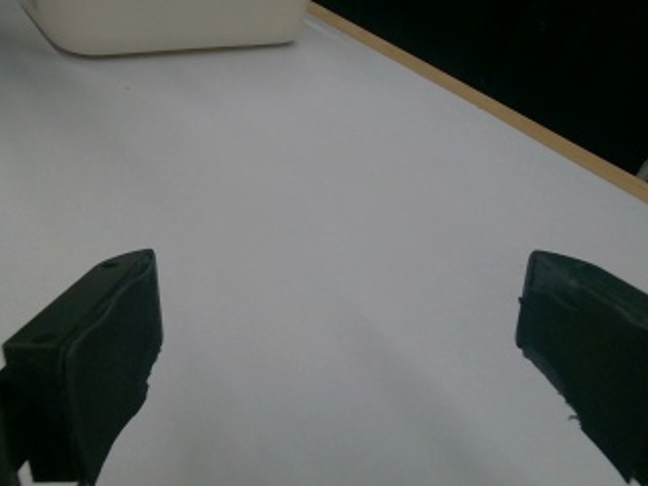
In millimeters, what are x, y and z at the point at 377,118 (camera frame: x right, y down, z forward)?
(44, -104, 371)

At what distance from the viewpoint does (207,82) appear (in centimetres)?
35.4

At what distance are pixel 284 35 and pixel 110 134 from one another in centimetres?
23.6

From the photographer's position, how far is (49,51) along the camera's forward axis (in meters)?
0.33

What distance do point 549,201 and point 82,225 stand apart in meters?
0.31

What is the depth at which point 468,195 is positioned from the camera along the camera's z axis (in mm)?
310

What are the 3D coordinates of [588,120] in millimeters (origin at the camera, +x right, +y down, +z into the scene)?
(870, -405, 1494)

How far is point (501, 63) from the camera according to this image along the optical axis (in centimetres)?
143.3

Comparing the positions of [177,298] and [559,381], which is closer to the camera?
[559,381]

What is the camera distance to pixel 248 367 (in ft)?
0.57

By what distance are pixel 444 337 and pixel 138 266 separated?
168 mm

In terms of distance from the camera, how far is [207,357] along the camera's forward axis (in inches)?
6.86

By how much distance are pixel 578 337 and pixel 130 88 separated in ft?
1.08

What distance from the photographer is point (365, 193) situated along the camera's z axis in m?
0.28

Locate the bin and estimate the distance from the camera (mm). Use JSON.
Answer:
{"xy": [167, 23], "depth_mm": 352}

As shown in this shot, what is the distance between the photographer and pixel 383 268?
9.30 inches

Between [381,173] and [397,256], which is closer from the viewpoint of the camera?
[397,256]
